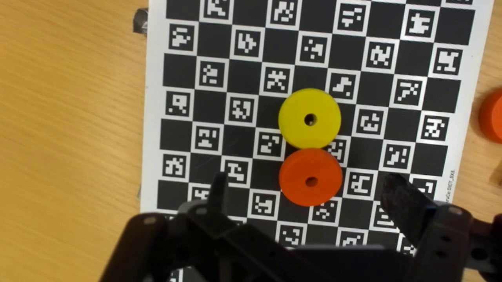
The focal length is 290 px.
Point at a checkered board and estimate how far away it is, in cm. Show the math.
Pixel: (245, 74)
Edge pixels: (145, 113), (467, 127)
Span in pixels = sqrt((467 - 145)**2 + (127 - 113)**2) = 322 px
Real span ~ 19.8 cm
Distance = focal length * real span / span in pixels = 290 * 19.8 / 322 = 17.8 cm
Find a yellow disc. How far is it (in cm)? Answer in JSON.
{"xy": [302, 132], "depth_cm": 16.9}
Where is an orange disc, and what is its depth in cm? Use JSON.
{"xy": [310, 168], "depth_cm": 16.6}
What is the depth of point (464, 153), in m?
0.184
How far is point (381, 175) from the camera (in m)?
0.181
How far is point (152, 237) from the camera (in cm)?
9.7
